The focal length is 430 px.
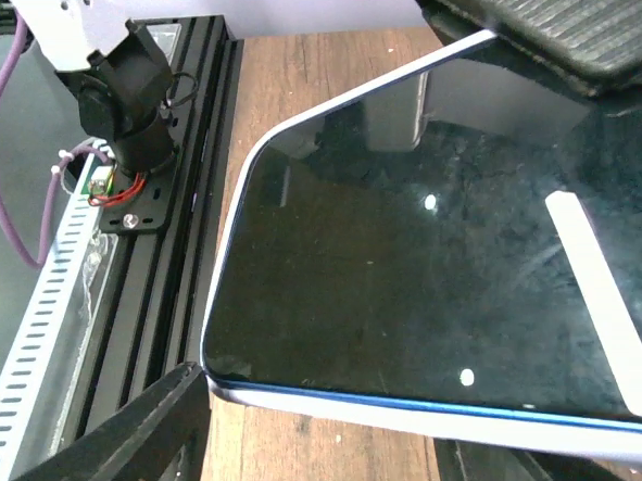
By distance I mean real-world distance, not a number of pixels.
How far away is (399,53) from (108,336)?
49.0cm

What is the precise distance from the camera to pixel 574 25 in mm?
64

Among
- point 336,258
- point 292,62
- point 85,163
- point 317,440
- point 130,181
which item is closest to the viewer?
point 336,258

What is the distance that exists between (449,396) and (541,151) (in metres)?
0.045

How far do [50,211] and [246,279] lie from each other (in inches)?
17.03

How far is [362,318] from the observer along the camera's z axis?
0.083 meters

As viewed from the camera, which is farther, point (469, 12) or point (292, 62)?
point (292, 62)

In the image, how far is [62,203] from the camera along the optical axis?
0.456 metres

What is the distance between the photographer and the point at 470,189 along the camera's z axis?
81mm

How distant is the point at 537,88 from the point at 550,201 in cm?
2.3

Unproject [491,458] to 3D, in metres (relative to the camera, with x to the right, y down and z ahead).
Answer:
(0.030, 0.038, 0.075)

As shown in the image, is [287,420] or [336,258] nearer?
[336,258]

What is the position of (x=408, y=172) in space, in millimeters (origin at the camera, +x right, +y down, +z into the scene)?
(19, -14, 90)

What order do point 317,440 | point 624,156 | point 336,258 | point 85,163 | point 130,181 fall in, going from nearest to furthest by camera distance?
point 624,156, point 336,258, point 317,440, point 130,181, point 85,163

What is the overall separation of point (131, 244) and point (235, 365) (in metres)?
0.377

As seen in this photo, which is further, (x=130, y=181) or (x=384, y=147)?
(x=130, y=181)

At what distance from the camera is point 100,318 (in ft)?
1.247

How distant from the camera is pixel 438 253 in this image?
8.0 cm

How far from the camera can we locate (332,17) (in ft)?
2.151

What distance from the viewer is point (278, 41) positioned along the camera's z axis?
60.3cm

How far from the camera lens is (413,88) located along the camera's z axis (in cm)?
9.6

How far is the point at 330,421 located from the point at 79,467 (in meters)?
0.293

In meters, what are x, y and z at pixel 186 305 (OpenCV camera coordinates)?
(-0.124, 0.060, 0.389)
